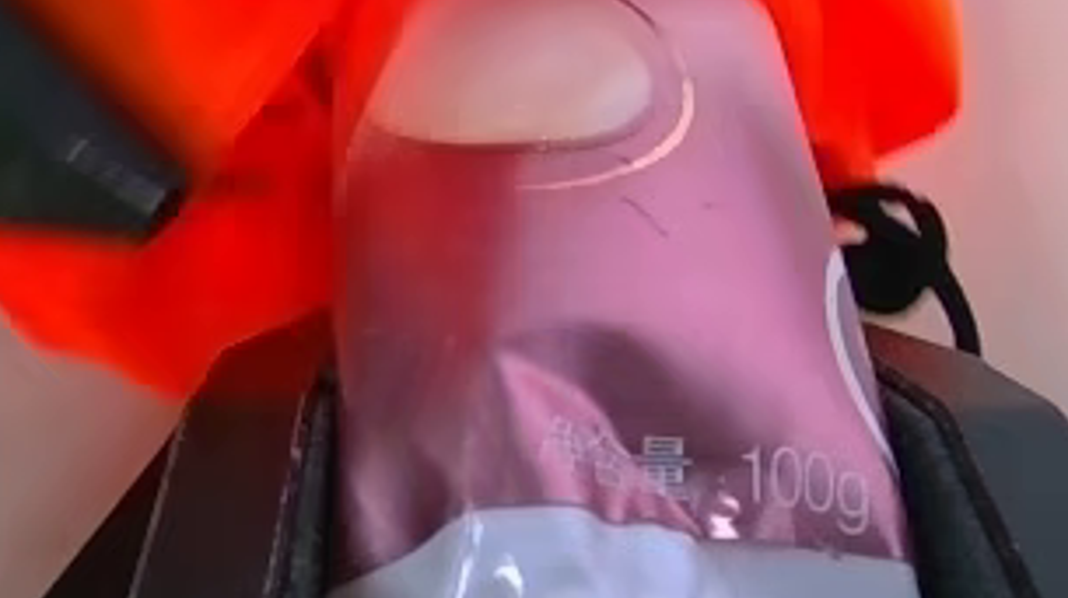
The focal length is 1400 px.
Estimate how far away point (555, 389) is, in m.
0.07
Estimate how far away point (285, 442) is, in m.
0.07
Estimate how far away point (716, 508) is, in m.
0.07
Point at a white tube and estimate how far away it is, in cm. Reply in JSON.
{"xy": [600, 487], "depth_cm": 6.5}
